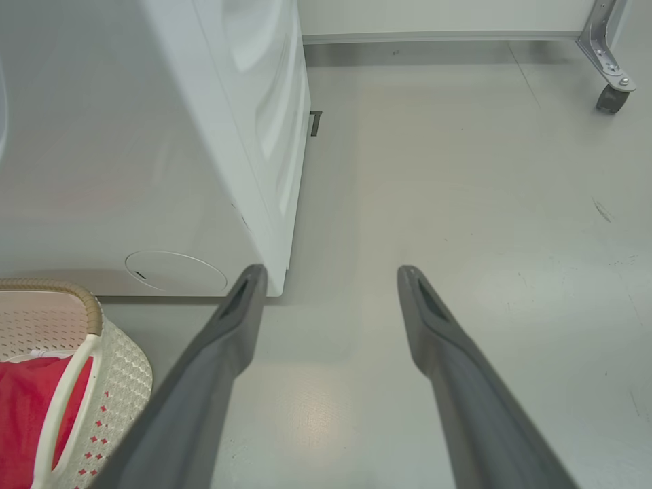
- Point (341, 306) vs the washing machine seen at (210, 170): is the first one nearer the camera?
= No
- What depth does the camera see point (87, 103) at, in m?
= 0.185
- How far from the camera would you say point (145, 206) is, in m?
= 0.261
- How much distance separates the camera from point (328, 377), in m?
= 0.363
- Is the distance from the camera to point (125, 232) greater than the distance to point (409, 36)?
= No
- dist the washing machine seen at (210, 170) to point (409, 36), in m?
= 0.628
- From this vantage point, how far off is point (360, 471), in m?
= 0.311
